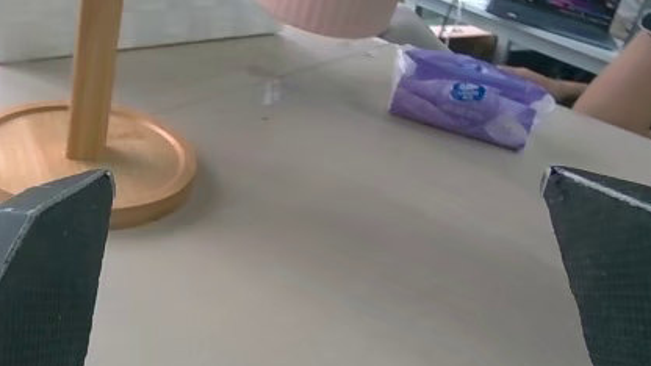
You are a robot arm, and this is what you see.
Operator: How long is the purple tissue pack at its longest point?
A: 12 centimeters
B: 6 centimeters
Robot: A: 12 centimeters
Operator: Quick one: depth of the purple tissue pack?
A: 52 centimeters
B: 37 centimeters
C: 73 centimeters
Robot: A: 52 centimeters
